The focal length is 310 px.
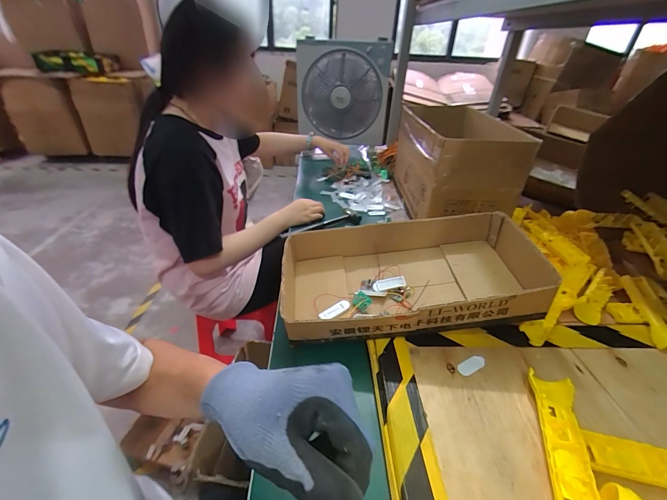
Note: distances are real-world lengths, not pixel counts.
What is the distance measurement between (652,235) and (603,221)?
95 millimetres

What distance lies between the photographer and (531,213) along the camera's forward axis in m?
0.888

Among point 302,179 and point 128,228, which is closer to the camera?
point 302,179

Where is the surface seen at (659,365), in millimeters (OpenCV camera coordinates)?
(506, 179, 480)

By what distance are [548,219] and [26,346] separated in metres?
1.060

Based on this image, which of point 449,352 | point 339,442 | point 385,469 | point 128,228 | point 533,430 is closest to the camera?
point 339,442

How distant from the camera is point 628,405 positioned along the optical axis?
0.430m

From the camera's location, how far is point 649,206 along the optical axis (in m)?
0.747

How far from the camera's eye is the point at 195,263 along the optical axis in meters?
0.717

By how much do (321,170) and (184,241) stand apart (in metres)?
0.624

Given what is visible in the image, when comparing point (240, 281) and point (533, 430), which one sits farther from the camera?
point (240, 281)

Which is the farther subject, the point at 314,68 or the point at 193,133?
the point at 314,68

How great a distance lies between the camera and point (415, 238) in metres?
0.638

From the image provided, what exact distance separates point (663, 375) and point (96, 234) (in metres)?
2.659

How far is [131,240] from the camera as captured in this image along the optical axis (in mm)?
2183

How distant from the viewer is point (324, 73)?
1254 millimetres

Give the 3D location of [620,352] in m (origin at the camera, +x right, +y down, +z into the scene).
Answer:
(0.463, 0.166, 0.498)

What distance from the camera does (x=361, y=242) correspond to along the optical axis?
63.6 centimetres

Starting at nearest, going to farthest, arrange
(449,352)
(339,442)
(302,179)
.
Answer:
(339,442) < (449,352) < (302,179)

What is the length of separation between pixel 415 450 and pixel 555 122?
1.440 m

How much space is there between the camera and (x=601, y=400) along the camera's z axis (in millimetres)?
432

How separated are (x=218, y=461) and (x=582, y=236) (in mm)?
961

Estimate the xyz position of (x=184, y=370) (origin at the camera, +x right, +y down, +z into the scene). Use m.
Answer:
(-0.146, 0.118, 0.302)
